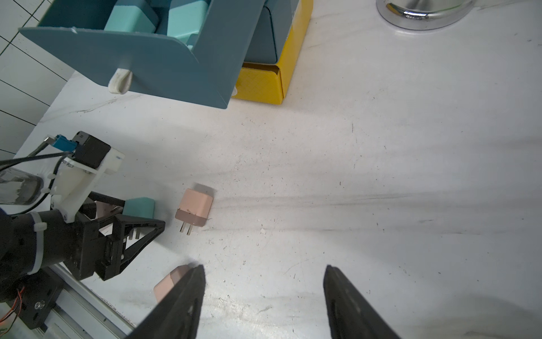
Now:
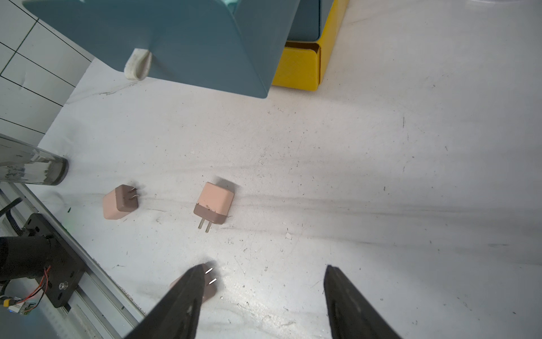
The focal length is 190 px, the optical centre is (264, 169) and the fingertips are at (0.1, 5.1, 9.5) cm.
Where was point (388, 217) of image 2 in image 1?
[344, 206]
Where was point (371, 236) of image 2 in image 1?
[331, 224]
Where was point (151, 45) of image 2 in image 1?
[131, 66]
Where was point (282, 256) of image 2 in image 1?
[258, 249]
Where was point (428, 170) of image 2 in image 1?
[372, 166]
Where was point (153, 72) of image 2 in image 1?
[133, 87]
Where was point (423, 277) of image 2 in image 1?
[373, 253]
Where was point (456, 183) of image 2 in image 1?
[394, 174]
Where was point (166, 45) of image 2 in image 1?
[144, 67]
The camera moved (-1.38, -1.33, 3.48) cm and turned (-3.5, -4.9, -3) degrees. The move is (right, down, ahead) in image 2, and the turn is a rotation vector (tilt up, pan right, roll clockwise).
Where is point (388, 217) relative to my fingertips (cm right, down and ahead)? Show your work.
Match in image 1: (344, 206)
Lens distortion: small
Corrected for the turn = (344, 206) rotated by (3.5, 4.9, 3) degrees = (361, 200)
Parallax in x = 361 - 388 = -27 px
Pixels from centre = 361 - 264 = 97 px
Depth = (focal length * move right - pixels from centre * move ahead) / parallax = (190 * (-1.38) - 97 * 3.48) / (-27) = (-262.2 - 337.56) / (-27) = -599.76 / (-27) = 22.2 cm
Right of the camera ≈ 14.5 cm
Down from the camera ≈ 5.2 cm
Offset = (right, down, depth) - fingertips = (14.5, 5.2, 22.2) - (0.1, 5.1, 9.5) = (14.4, 0.1, 12.7) cm
Between the fingers? no
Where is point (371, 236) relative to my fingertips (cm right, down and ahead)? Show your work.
Match in image 1: (331, 224)
Lens distortion: small
Corrected for the turn = (331, 224) rotated by (3.5, 4.9, 3) degrees = (346, 217)
Parallax in x = 346 - 371 = -25 px
Pixels from centre = 346 - 264 = 82 px
Depth = (focal length * move right - pixels from centre * move ahead) / parallax = (190 * (-1.38) - 82 * 3.48) / (-25) = (-262.2 - 285.36) / (-25) = -547.56 / (-25) = 21.9 cm
Right of the camera ≈ 12.3 cm
Down from the camera ≈ 7.2 cm
Offset = (right, down, depth) - fingertips = (12.3, 7.2, 21.9) - (0.1, 5.1, 9.5) = (12.2, 2.1, 12.4) cm
Between the fingers? no
